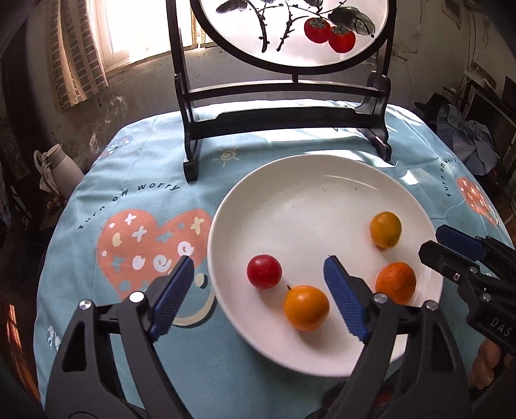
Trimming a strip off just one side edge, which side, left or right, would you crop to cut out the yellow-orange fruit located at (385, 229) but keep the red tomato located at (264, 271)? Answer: Right
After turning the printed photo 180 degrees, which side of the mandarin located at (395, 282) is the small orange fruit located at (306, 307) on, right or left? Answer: Right
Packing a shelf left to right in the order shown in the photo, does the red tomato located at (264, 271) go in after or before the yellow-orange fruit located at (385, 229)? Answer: Before
